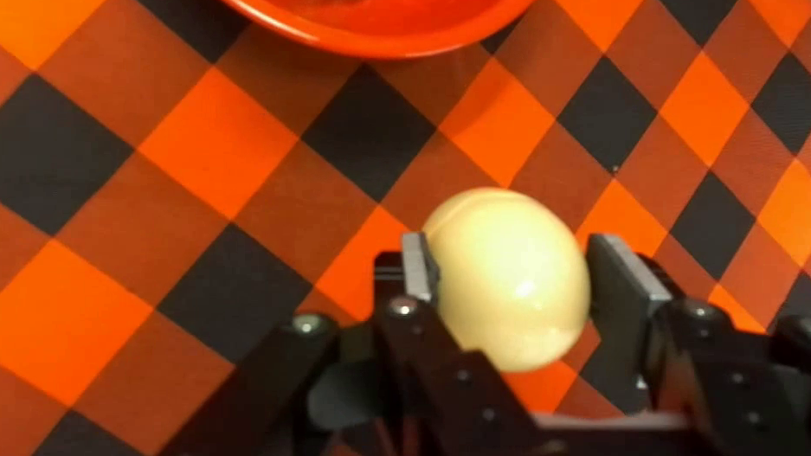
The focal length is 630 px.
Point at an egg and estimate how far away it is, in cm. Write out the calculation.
Pixel: (511, 289)
Opposite edges: (493, 188), (528, 371)
Size in pixels = √((528 − 493)² + (371 − 188)²) = 186 px
Physical size ≈ 4.7 cm
Depth = focal length × physical size / size in pixels = 630 × 4.7 / 186 = 15.9 cm
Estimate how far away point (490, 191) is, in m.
0.17
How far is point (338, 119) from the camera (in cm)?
24.3
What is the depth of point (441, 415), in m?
0.09
